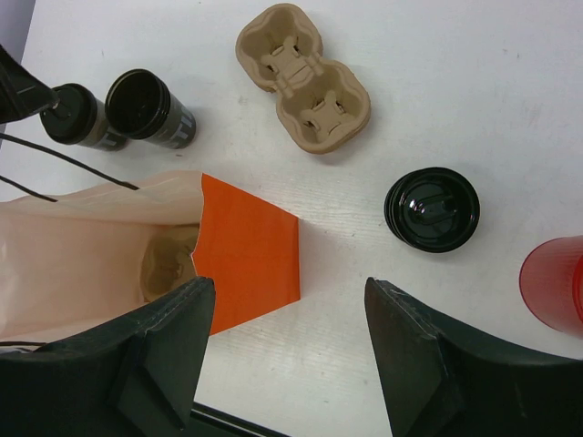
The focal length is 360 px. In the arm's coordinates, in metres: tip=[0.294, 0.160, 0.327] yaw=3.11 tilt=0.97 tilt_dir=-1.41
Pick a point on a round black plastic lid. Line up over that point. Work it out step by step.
Round black plastic lid: pixel (432, 205)
Where the gripper would land: (354, 250)
Error right in the image ≈ 0.090 m
Error up in the image ≈ 0.051 m
Image right, in the arm's axes = (cos(yaw), sin(yaw)) = (cos(3.11), sin(3.11)) = (-1.000, 0.032)
Image up, in the arm's axes = (-sin(yaw), cos(yaw)) = (-0.032, -1.000)
Move = error right × image right + error up × image up = 0.090 × (-1.000, 0.032) + 0.051 × (-0.032, -1.000) = (-0.092, -0.048) m
Target = tip + move = (0.294, 0.160) + (-0.092, -0.048) = (0.202, 0.112) m
Distance to move = √((-0.092)² + (-0.048)²) = 0.104 m
Lined up before moving (within 0.02 m)? 0.104 ≥ 0.02, so no
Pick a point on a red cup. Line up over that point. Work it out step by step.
Red cup: pixel (551, 272)
Where the gripper would land: (354, 250)
Error right in the image ≈ 0.191 m
Error up in the image ≈ -0.019 m
Image right, in the arm's axes = (cos(yaw), sin(yaw)) = (cos(3.11), sin(3.11)) = (-1.000, 0.032)
Image up, in the arm's axes = (-sin(yaw), cos(yaw)) = (-0.032, -1.000)
Move = error right × image right + error up × image up = 0.191 × (-1.000, 0.032) + (-0.019) × (-0.032, -1.000) = (-0.190, 0.025) m
Target = tip + move = (0.294, 0.160) + (-0.190, 0.025) = (0.104, 0.185) m
Distance to move = √((-0.190)² + 0.025²) = 0.192 m
Lined up before moving (within 0.02 m)? 0.192 ≥ 0.02, so no
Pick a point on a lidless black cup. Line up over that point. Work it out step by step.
Lidless black cup: pixel (142, 109)
Where the gripper would land: (354, 250)
Error right in the image ≈ -0.269 m
Error up in the image ≈ 0.187 m
Image right, in the arm's axes = (cos(yaw), sin(yaw)) = (cos(3.11), sin(3.11)) = (-1.000, 0.032)
Image up, in the arm's axes = (-sin(yaw), cos(yaw)) = (-0.032, -1.000)
Move = error right × image right + error up × image up = -0.269 × (-1.000, 0.032) + 0.187 × (-0.032, -1.000) = (0.263, -0.196) m
Target = tip + move = (0.294, 0.160) + (0.263, -0.196) = (0.557, -0.036) m
Distance to move = √(0.263² + (-0.196)²) = 0.328 m
Lined up before moving (within 0.02 m)? 0.328 ≥ 0.02, so no
